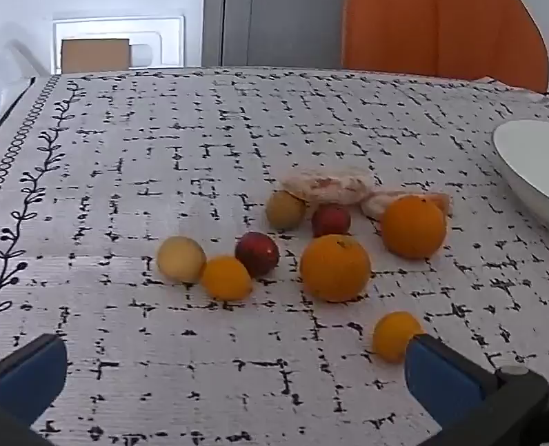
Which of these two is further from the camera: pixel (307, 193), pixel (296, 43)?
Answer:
pixel (296, 43)
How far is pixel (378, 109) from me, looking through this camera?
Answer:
500 mm
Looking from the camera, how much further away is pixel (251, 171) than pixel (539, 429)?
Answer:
285 mm
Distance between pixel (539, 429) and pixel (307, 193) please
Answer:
234 mm
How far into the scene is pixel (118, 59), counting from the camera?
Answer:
1564 mm
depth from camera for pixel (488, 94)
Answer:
595 mm
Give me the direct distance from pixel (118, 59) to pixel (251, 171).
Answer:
1383 mm
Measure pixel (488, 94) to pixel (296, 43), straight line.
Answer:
1206 mm
